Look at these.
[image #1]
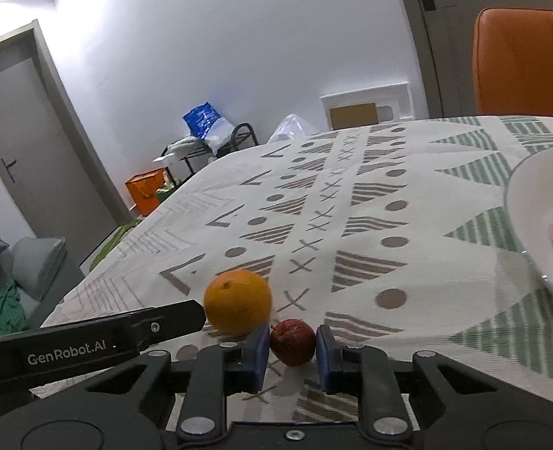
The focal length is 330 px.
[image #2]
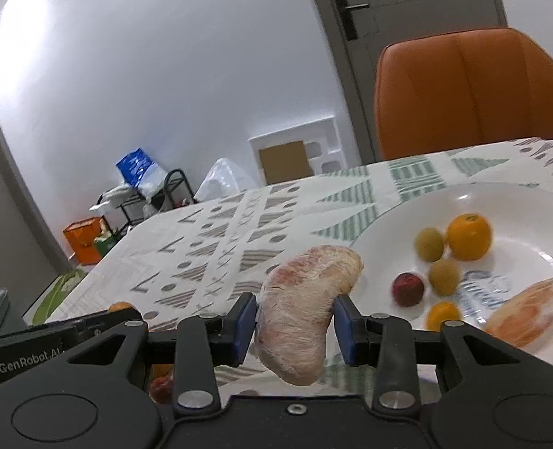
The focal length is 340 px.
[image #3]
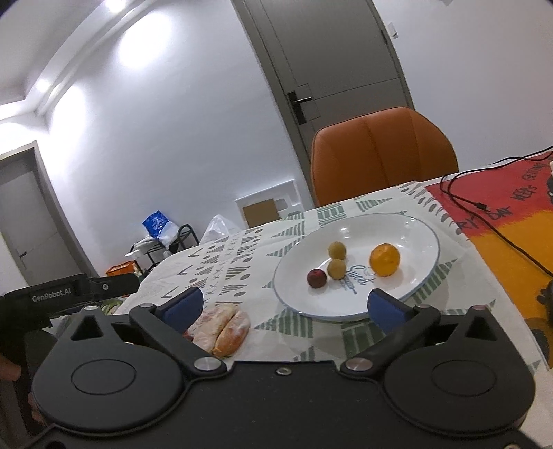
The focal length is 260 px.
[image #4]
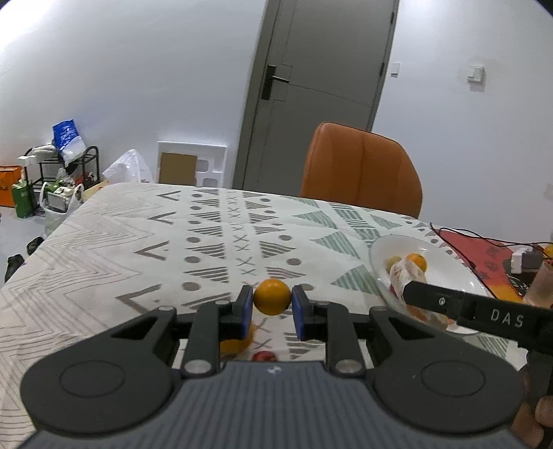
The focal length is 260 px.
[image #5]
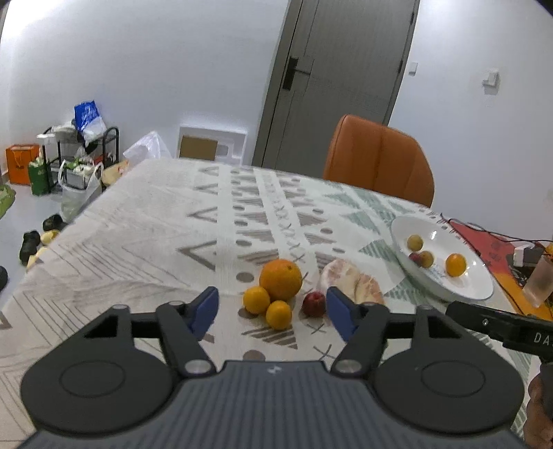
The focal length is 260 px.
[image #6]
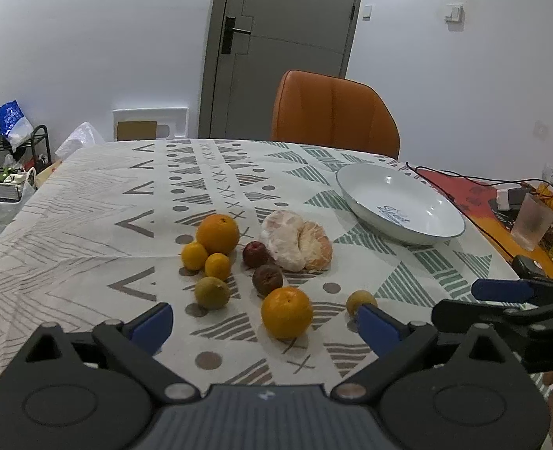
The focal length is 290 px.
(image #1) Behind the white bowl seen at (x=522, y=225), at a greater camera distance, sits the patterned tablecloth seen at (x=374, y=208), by 11 cm.
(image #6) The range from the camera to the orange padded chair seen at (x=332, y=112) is 87 cm.
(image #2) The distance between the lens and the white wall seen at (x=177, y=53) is 159 cm.
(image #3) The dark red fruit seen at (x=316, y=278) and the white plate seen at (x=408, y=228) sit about 14 cm from each other.
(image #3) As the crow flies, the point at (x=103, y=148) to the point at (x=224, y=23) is 146 cm.
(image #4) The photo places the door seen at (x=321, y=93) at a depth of 147 cm.
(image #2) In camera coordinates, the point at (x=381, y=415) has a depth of 5 cm.
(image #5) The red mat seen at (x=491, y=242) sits 57 cm from the camera.
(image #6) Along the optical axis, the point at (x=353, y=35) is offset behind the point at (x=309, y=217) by 118 cm.
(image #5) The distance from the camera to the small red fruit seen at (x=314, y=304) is 23 cm.
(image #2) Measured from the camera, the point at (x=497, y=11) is 111 cm away.
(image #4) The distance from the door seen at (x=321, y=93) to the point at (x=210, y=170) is 88 cm.
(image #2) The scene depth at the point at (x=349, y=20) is 134 cm.
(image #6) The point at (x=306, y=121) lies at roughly 81 cm from the camera.
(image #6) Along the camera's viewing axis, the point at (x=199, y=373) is 17 cm out.
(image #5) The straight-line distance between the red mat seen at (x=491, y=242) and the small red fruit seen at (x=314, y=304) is 70 cm.
